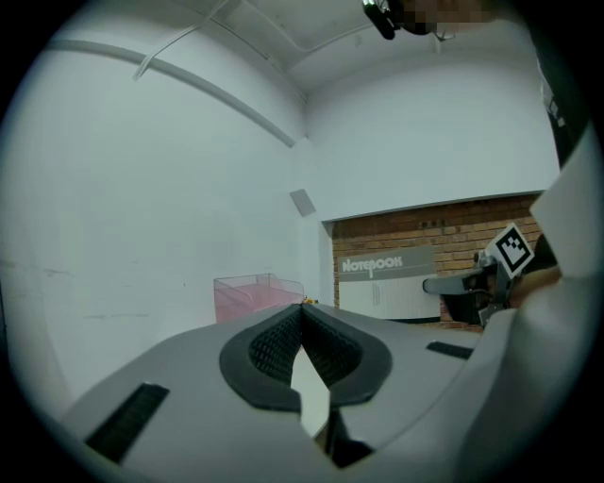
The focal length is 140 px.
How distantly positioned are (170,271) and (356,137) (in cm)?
144.3

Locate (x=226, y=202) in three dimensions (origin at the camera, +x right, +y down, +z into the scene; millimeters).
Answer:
(-377, -190, 670)

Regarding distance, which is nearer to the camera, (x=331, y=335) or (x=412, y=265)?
(x=331, y=335)

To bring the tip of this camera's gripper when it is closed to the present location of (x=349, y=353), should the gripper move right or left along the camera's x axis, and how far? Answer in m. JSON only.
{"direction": "right", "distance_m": 0.017}

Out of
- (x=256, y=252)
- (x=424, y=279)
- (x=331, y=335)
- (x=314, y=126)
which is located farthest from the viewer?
(x=314, y=126)

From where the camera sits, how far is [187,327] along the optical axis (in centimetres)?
46.0

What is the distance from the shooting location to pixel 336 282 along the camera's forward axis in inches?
45.30

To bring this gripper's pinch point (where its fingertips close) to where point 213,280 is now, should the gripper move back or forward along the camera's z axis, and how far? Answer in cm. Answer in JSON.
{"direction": "forward", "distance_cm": 48.0}

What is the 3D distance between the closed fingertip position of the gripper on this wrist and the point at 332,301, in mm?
1152

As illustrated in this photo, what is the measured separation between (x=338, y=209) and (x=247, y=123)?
894 millimetres

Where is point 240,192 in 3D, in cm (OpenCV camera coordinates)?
(-33.1, -25.9, 73.8)

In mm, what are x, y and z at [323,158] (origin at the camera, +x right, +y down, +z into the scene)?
(200, -695, 1107)

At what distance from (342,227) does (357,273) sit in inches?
36.43

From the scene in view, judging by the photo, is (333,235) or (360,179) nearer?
(360,179)

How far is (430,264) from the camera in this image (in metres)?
0.207

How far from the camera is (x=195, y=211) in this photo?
0.551m

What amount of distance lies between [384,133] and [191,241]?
139.1 centimetres

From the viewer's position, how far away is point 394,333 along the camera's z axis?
0.193 ft

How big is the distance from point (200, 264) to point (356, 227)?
1.057 metres

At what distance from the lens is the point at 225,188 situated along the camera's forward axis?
2.191 feet

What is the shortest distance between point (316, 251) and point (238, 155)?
83.4 cm

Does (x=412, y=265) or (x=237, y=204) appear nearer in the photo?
(x=412, y=265)

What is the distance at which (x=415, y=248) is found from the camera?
0.230 m

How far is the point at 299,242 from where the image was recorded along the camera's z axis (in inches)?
43.90

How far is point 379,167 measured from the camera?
2.779 ft

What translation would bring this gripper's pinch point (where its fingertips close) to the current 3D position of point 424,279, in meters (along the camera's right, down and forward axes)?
(0.221, 0.021, 0.098)

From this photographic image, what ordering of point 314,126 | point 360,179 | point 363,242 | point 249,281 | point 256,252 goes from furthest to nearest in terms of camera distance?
point 314,126, point 363,242, point 360,179, point 256,252, point 249,281
